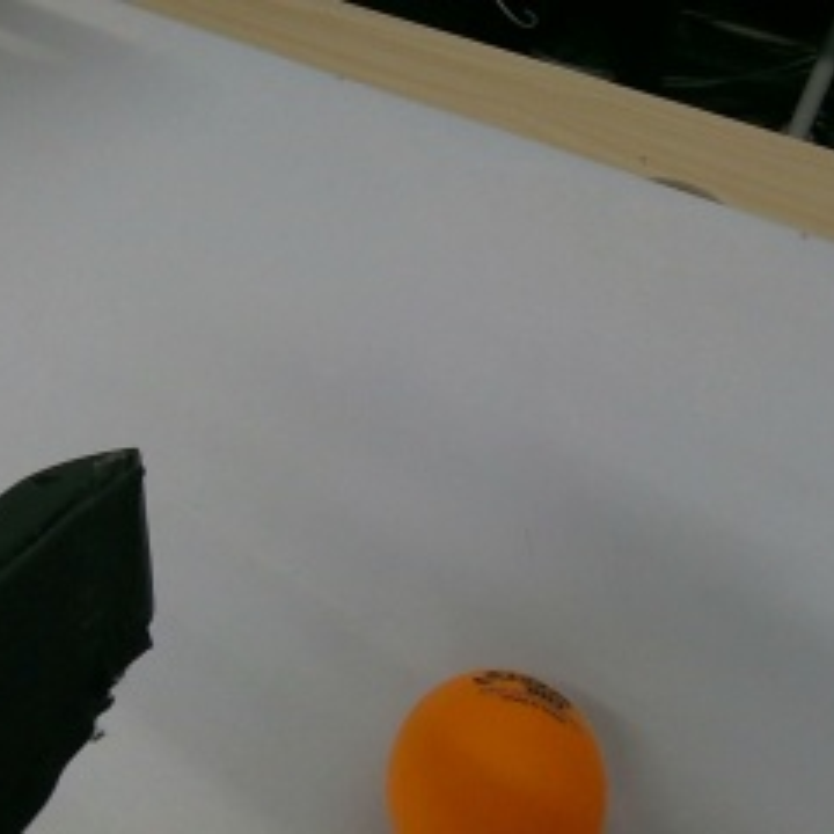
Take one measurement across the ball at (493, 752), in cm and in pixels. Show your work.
Real span ≈ 3.8 cm
Edges: (390, 752), (599, 752)
Apparent span = 599 − 390 = 209 px
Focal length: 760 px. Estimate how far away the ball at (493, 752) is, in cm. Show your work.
Depth = focal length × real span / apparent span = 760 × 3.8 / 209 = 13.8 cm
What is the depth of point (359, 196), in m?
0.271
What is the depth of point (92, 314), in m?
0.236
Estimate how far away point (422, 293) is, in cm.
23.9
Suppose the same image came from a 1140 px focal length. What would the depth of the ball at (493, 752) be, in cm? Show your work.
Depth = focal length × real span / apparent span = 1140 × 3.8 / 209 = 20.7 cm
